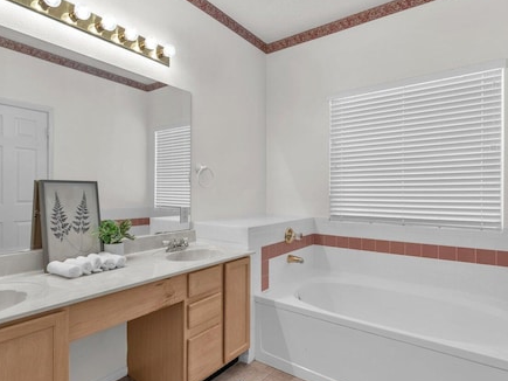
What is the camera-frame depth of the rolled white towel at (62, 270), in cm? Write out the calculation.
Edges: (47, 265), (82, 274)
Real span across the view ≈ 17.0 cm
Apparent span = √((82 - 47)² + (274 - 265)²) = 36 px
Focal length ≈ 320 px
Depth = focal length · real span / apparent span = 320 · 17.0 / 36 = 151.1 cm
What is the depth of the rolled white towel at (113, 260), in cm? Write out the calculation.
Edges: (100, 259), (126, 259)
Real span across the view ≈ 14.1 cm
Apparent span = 126 - 100 = 26 px
Depth = focal length · real span / apparent span = 320 · 14.1 / 26 = 173.5 cm
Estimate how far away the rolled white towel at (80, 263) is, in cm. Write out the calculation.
Edges: (64, 261), (92, 261)
Real span across the view ≈ 13.5 cm
Apparent span = 92 - 64 = 28 px
Depth = focal length · real span / apparent span = 320 · 13.5 / 28 = 154.3 cm
